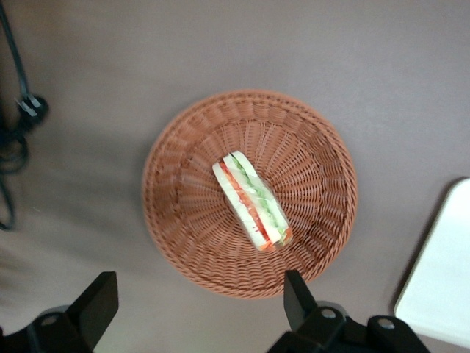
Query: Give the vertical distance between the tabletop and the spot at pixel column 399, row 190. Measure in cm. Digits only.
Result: 0.0
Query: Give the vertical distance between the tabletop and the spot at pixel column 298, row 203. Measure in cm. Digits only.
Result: 1.8
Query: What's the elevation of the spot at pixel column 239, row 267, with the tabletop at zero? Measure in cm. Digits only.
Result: 2.2
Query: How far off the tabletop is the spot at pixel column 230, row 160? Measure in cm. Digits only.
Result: 3.4
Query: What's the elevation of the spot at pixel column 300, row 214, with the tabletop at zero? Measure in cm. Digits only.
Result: 1.8
